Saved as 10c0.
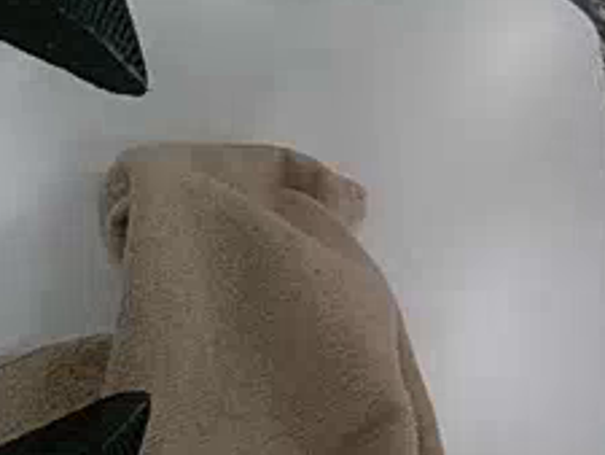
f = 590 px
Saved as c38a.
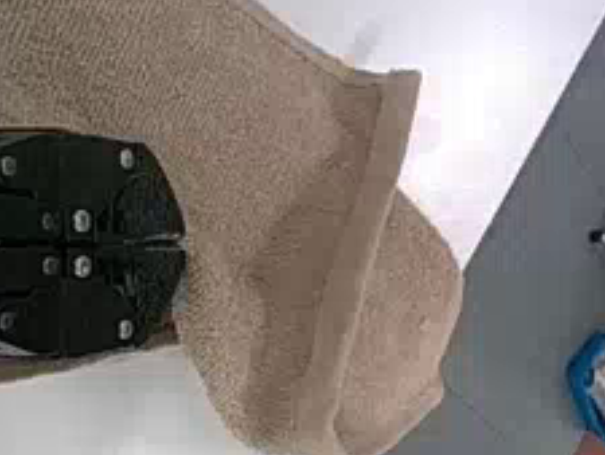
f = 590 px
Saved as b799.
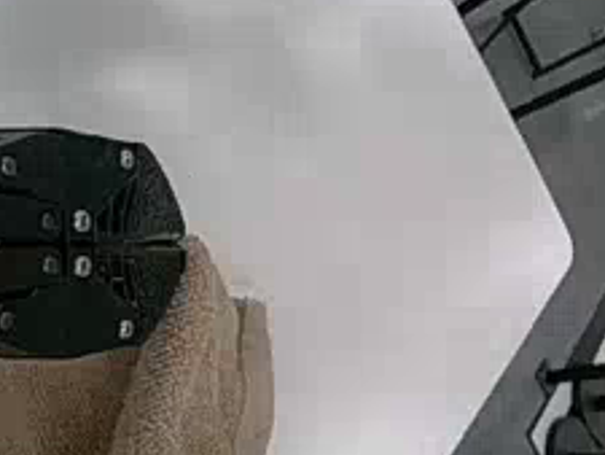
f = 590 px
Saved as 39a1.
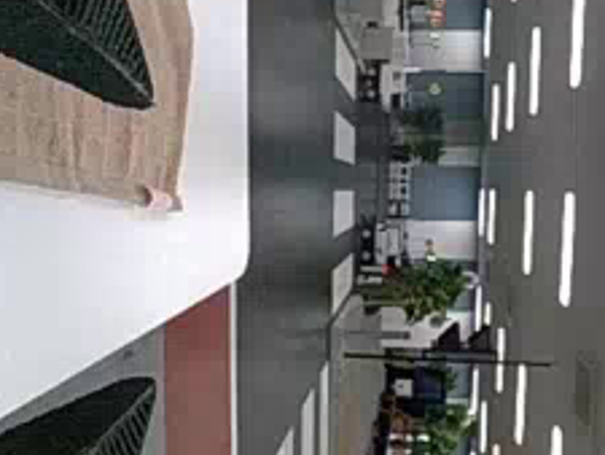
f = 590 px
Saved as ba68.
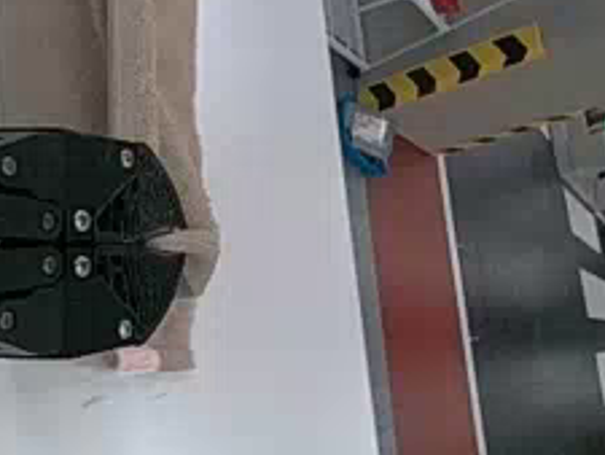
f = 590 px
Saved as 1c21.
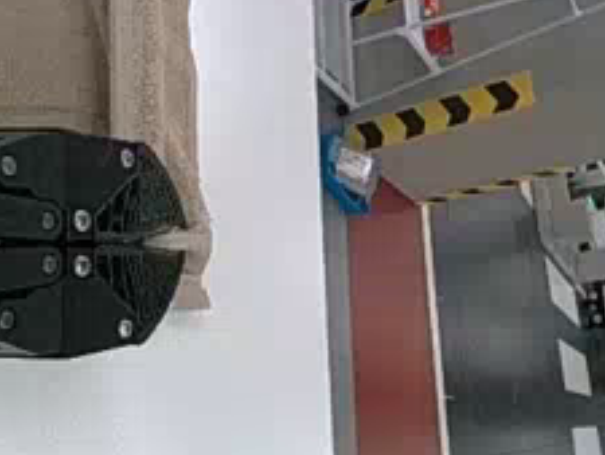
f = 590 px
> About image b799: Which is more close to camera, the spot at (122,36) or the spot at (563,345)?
The spot at (122,36)
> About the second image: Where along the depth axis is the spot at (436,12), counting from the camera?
302 mm
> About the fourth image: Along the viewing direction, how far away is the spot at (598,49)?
5327 mm
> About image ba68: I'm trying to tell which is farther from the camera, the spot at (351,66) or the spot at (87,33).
The spot at (351,66)
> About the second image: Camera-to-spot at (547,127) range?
1561 mm
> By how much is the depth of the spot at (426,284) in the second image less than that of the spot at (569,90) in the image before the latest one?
2121 mm
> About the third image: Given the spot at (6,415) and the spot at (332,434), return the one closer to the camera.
The spot at (6,415)
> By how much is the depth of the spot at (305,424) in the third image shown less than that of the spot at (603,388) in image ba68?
5348 mm
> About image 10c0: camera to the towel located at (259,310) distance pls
295 mm
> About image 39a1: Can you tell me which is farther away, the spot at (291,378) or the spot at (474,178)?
The spot at (474,178)
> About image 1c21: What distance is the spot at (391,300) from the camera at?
2575 mm
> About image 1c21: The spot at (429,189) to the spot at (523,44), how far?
920 mm
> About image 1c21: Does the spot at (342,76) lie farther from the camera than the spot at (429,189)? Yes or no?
No
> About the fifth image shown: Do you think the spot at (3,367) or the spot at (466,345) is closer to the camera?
The spot at (3,367)
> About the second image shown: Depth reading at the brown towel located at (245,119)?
237 mm
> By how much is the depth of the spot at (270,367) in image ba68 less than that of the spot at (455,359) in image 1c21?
2636 mm
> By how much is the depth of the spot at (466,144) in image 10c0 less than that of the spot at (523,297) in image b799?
100 mm
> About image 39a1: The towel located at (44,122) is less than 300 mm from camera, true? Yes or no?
No
